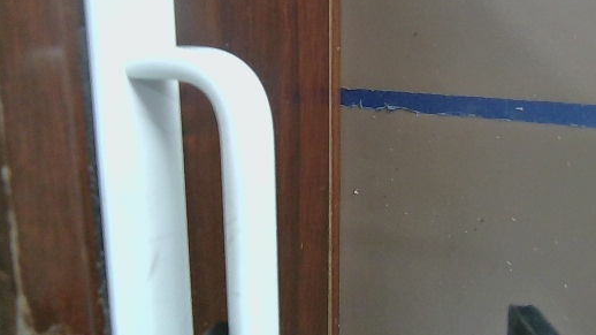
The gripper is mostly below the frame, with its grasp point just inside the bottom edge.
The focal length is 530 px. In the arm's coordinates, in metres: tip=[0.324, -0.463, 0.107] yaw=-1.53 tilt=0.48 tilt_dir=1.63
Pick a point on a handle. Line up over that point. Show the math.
Handle: pixel (138, 67)
Spot straight below the gripper: (465, 226)
Gap right in the image: about -0.040 m
Gap up in the image: about 0.078 m
Image right, in the arm's axes = (cos(yaw), sin(yaw)) = (cos(-1.53), sin(-1.53)) = (0.041, -0.999)
Image up, in the arm's axes = (-sin(yaw), cos(yaw)) = (0.999, 0.041)
Move = gap right * image right + gap up * image up = -0.040 * (0.041, -0.999) + 0.078 * (0.999, 0.041) = (0.076, 0.043) m
Target = tip + move = (0.324, -0.463) + (0.076, 0.043) = (0.400, -0.420) m
Length of the move = sqrt(0.076^2 + 0.043^2) = 0.087 m
Lined up to begin with (within 0.02 m)? 0.087 >= 0.02, so no
